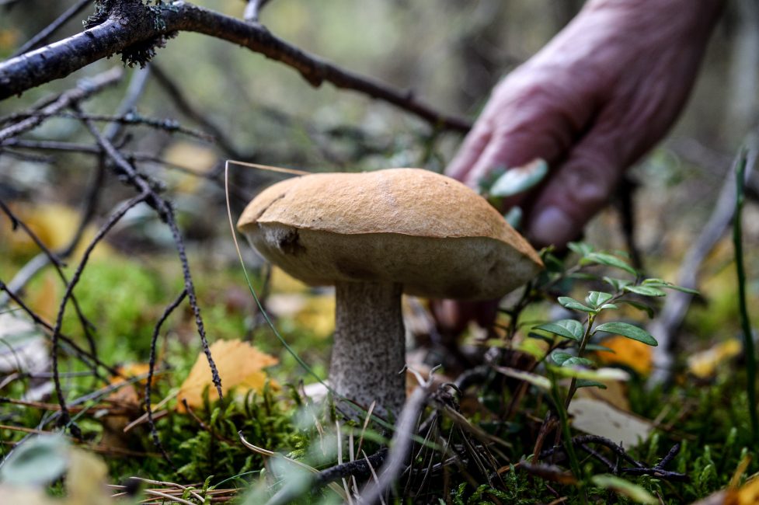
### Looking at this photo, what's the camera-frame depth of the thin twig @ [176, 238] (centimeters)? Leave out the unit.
22.4

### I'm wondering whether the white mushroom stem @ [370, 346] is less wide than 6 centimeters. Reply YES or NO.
YES

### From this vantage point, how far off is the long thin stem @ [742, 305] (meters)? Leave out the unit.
0.214

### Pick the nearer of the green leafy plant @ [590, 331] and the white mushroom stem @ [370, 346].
green leafy plant

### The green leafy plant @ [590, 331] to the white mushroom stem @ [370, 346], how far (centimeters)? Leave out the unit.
9.2

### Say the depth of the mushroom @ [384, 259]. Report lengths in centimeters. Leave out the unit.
21.5

